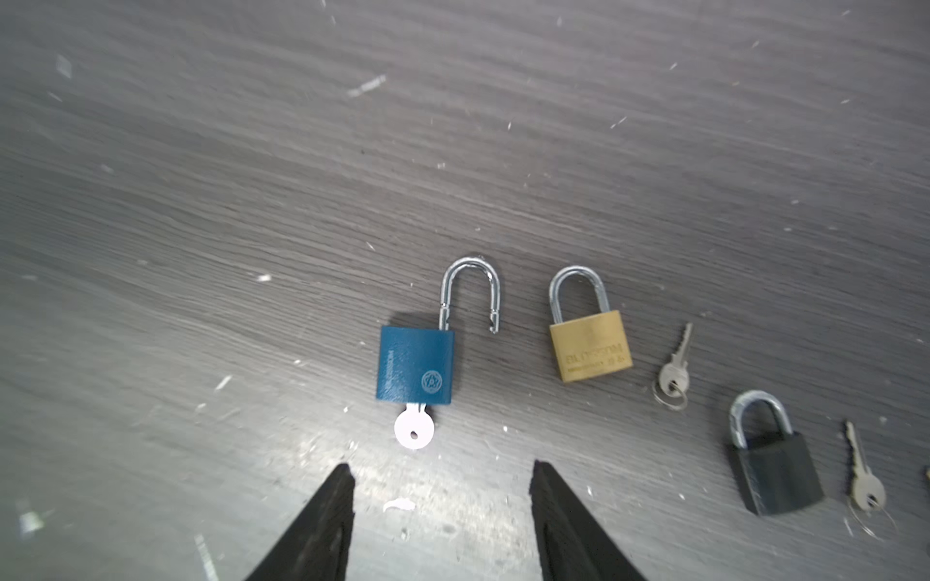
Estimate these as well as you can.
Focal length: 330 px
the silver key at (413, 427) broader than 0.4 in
Yes.
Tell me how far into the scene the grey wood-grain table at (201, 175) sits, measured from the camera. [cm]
18.7 cm.
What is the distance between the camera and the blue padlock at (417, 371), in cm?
15.9 cm.
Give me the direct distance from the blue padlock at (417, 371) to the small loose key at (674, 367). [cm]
13.0 cm.
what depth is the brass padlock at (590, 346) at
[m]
0.160 m.
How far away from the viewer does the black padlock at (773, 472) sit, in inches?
5.9 in.
